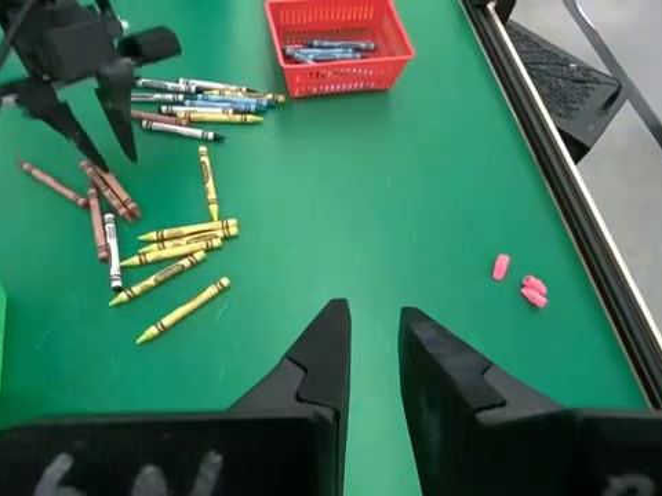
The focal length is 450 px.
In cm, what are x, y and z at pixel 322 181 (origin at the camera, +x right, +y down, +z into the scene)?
(-0.9, -7.1, 47.4)

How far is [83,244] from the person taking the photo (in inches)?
16.39

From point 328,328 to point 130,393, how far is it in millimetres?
328

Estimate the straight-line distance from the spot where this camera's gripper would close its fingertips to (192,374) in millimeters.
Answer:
301

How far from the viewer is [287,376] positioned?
0.07 m

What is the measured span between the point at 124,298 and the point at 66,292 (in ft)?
0.17

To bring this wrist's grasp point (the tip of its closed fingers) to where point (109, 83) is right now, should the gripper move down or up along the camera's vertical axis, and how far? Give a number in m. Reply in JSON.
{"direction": "up", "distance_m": 0.157}

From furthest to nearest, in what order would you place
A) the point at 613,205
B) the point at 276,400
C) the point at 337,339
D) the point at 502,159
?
the point at 613,205 → the point at 502,159 → the point at 337,339 → the point at 276,400

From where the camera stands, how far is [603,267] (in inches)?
17.09

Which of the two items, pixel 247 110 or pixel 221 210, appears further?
pixel 247 110

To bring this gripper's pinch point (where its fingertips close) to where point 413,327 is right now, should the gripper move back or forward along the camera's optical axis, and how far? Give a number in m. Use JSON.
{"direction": "back", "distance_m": 0.018}

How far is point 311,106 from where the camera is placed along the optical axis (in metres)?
0.52

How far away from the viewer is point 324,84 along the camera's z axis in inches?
20.29

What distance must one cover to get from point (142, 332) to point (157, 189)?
0.15 metres

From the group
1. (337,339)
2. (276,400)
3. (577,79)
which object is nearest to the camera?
(276,400)

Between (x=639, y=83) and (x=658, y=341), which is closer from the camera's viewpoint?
(x=658, y=341)

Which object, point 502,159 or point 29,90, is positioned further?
point 502,159

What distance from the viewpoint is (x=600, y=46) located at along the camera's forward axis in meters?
2.11

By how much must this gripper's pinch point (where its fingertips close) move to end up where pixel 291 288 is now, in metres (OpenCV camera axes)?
(-0.048, 0.020, 0.303)

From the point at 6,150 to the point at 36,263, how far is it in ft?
0.47

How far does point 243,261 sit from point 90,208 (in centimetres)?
16.0

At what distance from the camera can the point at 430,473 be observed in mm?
80

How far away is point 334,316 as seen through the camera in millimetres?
96

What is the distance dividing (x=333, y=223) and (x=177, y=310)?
0.549 ft

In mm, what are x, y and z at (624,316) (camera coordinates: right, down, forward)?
(275, 64, 413)

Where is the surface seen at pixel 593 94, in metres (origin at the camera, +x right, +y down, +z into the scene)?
(0.596, -0.349, 0.992)

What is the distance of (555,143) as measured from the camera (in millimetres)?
502
